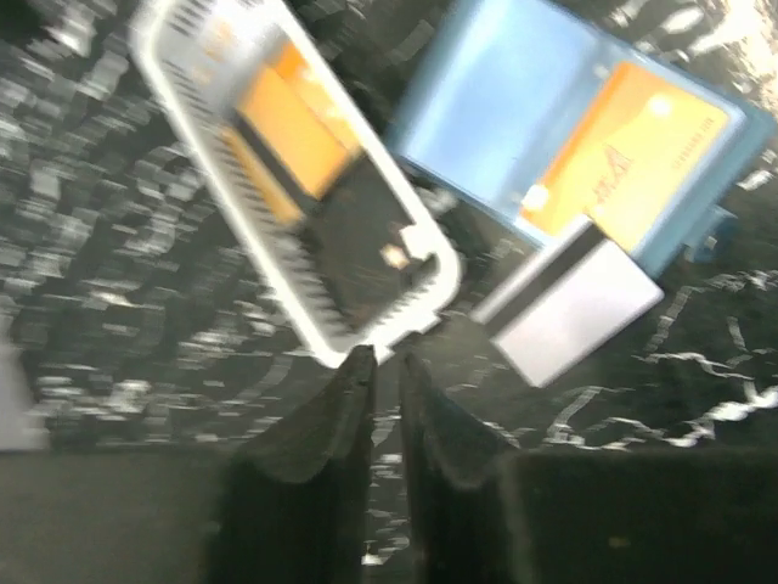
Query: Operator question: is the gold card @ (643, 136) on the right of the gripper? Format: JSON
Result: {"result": true}
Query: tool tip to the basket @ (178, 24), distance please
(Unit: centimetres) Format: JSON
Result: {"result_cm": 32.6}
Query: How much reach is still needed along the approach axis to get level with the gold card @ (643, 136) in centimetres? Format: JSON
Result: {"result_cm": 13.5}
